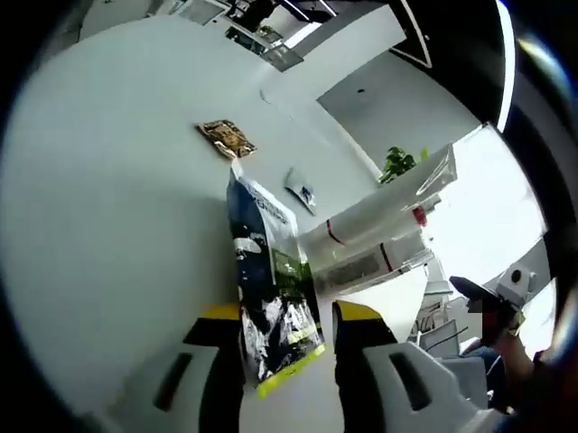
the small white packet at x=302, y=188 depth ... 0.27 m
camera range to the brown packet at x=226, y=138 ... 0.20 m
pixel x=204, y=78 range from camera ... 0.23 m
